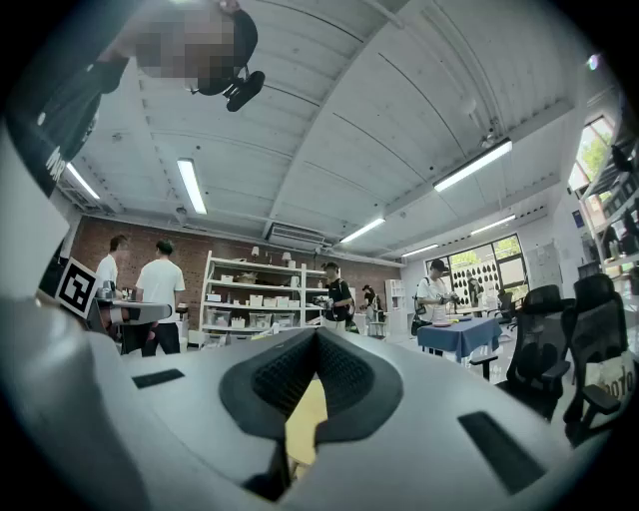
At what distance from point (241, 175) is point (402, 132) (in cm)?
232.2

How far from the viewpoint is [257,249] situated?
125.63 inches

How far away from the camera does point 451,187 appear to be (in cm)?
204.4

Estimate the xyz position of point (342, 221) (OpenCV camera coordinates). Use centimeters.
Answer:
(58.0, -76.2, 346.9)

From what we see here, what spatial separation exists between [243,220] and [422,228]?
463.0 cm

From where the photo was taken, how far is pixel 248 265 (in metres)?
3.038

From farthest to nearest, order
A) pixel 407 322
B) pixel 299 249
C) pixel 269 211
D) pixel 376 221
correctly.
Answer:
pixel 407 322 > pixel 299 249 > pixel 269 211 > pixel 376 221

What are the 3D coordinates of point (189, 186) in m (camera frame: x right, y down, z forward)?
(-1.829, -0.958, 1.655)

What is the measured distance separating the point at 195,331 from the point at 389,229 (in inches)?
208.93

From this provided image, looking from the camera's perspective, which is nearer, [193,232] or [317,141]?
[317,141]

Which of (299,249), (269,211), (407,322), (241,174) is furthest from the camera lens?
(407,322)

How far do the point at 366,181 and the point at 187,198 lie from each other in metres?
3.452

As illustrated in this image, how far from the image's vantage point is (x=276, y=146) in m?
1.636

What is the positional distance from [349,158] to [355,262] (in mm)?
3901

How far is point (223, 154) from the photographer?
1651 mm

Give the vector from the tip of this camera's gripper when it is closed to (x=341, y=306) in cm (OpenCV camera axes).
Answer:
(36.8, 76.0, 210.7)

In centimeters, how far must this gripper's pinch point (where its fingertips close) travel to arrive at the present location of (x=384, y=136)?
213.5

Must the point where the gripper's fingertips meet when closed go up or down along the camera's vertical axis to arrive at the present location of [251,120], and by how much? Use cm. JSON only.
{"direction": "up", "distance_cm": 152.7}

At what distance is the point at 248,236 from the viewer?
3749mm

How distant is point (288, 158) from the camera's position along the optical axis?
1826mm

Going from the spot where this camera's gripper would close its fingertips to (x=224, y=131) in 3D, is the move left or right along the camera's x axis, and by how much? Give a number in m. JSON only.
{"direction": "left", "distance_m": 1.110}

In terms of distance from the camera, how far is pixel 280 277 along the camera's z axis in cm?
374.5

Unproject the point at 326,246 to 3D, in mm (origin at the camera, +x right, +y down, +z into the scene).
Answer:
(251, -216, 4296)

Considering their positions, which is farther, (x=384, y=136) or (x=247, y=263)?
(x=247, y=263)

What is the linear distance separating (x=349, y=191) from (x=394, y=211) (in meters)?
0.965

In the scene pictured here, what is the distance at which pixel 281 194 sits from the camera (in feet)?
7.455

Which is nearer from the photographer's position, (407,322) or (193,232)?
(193,232)
